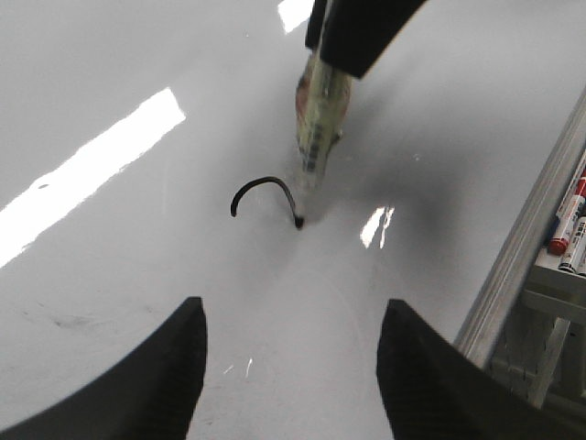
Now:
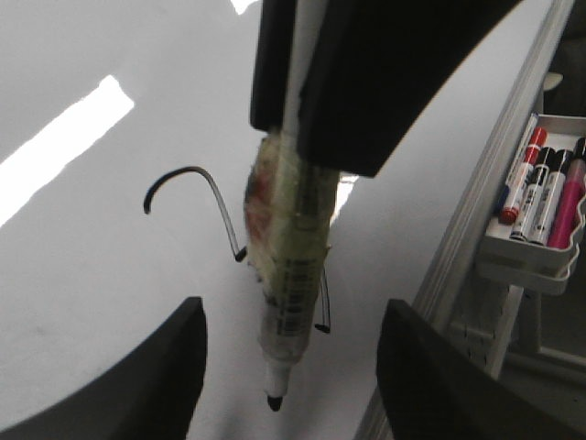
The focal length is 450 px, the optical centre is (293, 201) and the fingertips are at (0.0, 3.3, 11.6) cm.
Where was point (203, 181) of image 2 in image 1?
[280, 190]
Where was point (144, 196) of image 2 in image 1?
[231, 201]
